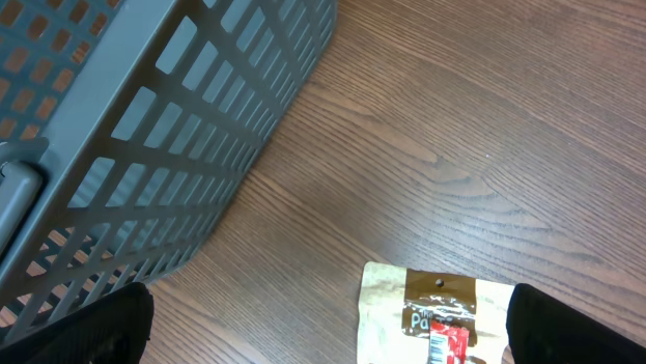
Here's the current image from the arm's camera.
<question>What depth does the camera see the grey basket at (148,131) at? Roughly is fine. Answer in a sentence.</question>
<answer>It's roughly 16cm from the lens.</answer>
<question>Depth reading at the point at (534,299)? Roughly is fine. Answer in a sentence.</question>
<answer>It's about 8cm away.</answer>
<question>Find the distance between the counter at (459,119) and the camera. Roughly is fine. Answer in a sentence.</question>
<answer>The camera is 37cm from the counter at (459,119).</answer>
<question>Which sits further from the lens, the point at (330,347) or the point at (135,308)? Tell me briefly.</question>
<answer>the point at (330,347)</answer>
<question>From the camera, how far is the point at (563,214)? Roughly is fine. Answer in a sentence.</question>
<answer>It's 34cm away.</answer>
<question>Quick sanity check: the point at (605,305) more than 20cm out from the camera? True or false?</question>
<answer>True.</answer>
